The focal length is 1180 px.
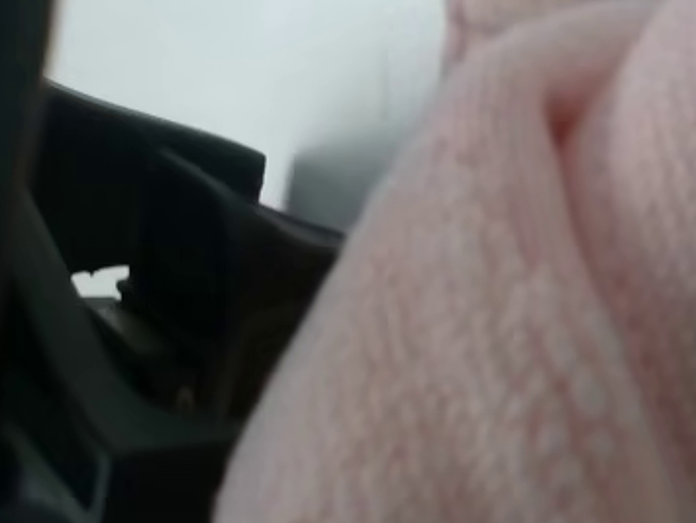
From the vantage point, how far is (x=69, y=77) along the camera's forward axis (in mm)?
348

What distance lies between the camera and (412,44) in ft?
0.72

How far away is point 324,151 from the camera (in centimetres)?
24.5

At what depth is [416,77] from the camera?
8.63 inches

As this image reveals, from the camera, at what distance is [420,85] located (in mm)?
219

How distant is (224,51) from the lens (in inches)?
10.95

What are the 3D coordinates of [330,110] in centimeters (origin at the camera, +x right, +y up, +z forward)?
(-0.4, 3.0, 24.3)

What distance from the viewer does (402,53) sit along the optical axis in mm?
222

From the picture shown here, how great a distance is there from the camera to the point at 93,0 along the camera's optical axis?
334mm

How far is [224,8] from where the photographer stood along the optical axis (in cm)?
27.8

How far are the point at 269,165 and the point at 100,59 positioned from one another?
0.310 feet

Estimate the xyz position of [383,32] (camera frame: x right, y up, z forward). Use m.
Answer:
(0.006, 0.043, 0.227)

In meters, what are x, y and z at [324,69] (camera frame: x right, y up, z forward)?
(-0.005, 0.039, 0.245)
